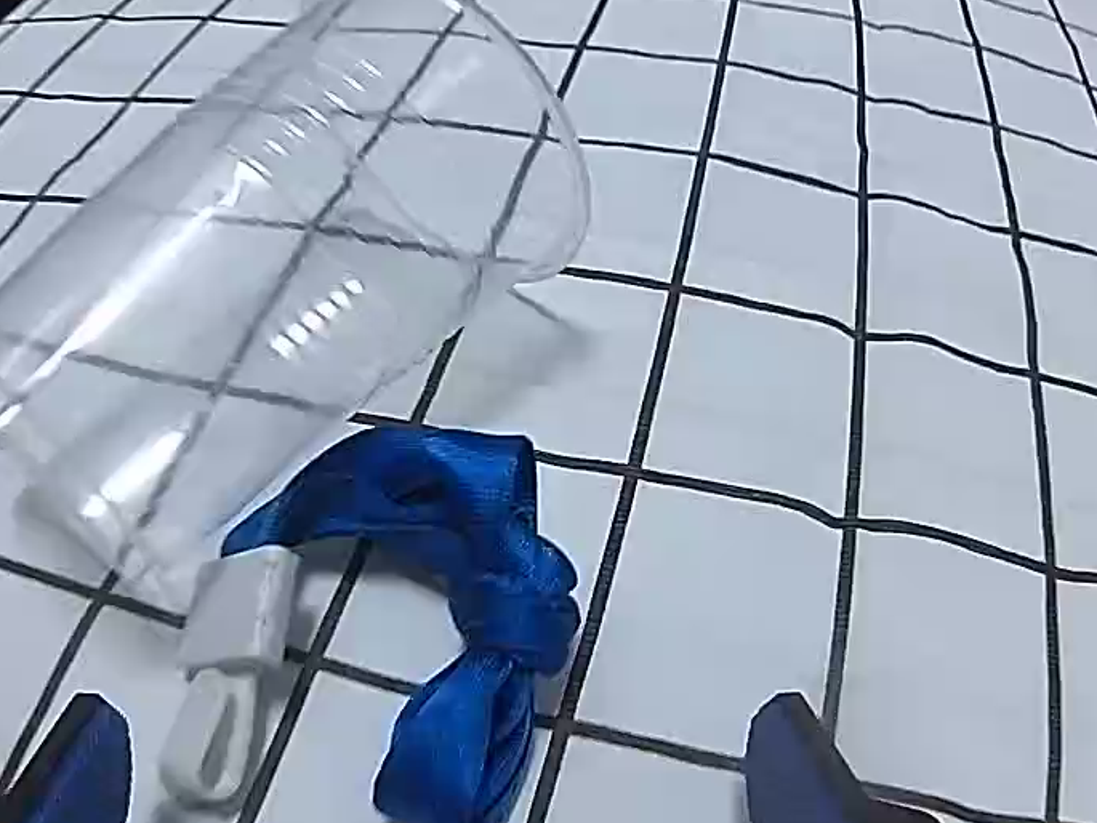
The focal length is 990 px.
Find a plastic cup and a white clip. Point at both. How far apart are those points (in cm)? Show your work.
Plastic cup: pixel (383, 170), depth ≈ 14.1 cm
White clip: pixel (241, 612), depth ≈ 13.7 cm
Difference across the image ≈ 6.8 cm
Depth difference = 14.1 - 13.7 = 0.4 cm
Total distance = √(difference across the image² + depth difference²) = √(6.8² + 0.4²) = 6.8 cm
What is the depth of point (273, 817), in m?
0.13
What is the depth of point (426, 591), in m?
0.15
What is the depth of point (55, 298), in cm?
13.0
